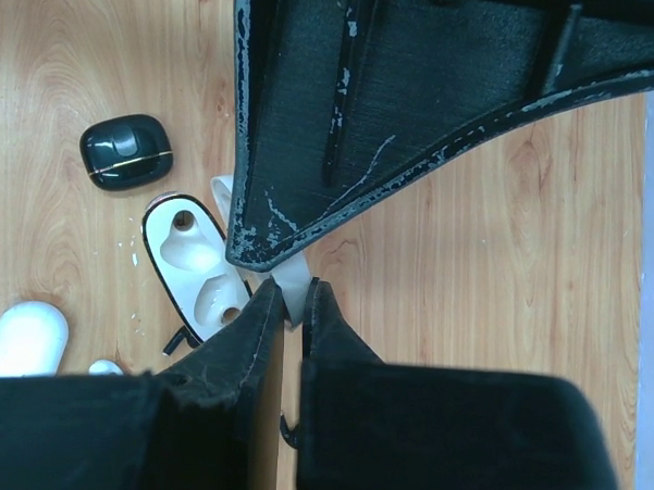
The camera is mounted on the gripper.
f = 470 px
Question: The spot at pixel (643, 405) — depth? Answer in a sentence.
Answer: The depth of the spot at pixel (643, 405) is 49.8 cm.

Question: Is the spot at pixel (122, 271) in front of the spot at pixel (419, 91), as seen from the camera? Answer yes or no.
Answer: No.

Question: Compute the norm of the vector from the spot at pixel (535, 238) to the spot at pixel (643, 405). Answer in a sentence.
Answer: The segment joining the spot at pixel (535, 238) and the spot at pixel (643, 405) has a length of 22.7 cm.

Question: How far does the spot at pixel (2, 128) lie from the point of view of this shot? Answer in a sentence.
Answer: Looking through the camera, the spot at pixel (2, 128) is about 27.5 cm away.

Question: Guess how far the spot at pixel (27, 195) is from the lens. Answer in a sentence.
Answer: The range from the camera to the spot at pixel (27, 195) is 28.2 cm.

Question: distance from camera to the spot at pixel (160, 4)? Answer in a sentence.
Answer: The spot at pixel (160, 4) sits 30.6 cm from the camera.

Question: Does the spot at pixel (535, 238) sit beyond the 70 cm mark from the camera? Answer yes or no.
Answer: No.

